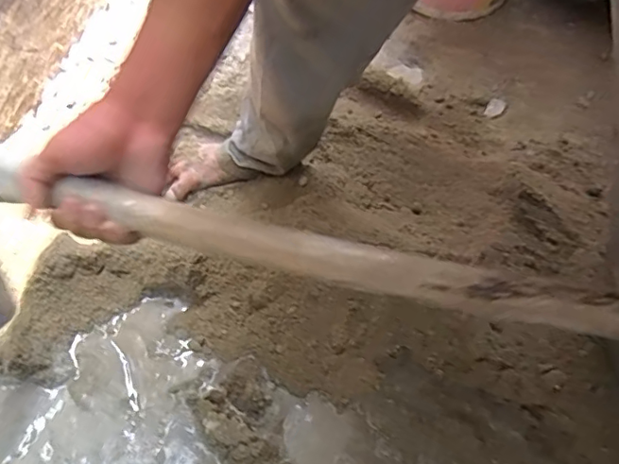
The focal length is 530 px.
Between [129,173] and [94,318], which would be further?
[94,318]

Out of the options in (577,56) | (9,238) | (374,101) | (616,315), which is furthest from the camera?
(577,56)

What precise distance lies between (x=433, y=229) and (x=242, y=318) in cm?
37.7

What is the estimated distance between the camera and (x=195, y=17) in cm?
37.7

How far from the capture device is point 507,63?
1.31 m

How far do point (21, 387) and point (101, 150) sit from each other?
1.512 ft

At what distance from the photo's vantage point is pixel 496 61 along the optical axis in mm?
1319

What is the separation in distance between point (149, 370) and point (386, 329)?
1.102 feet

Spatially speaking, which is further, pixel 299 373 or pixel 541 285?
pixel 299 373

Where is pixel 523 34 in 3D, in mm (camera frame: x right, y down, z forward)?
(464, -438, 1351)

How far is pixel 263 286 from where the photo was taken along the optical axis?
75.4 centimetres

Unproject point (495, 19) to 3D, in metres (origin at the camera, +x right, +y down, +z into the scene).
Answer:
(0.408, -0.480, 1.361)

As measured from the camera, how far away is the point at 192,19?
0.38 metres

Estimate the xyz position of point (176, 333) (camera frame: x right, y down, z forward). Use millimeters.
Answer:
(-199, 150, 751)

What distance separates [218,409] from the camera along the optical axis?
68.8 cm

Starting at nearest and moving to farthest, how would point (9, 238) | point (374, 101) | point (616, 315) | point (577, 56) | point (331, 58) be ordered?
1. point (616, 315)
2. point (331, 58)
3. point (9, 238)
4. point (374, 101)
5. point (577, 56)

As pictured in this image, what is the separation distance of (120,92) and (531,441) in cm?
64.2

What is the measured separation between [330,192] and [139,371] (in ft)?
1.39

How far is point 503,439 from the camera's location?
71.2 centimetres

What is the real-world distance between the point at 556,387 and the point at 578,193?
0.51 metres

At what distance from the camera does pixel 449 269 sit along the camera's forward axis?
374 mm

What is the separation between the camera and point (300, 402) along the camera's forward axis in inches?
27.95

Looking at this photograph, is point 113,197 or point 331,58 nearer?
point 113,197
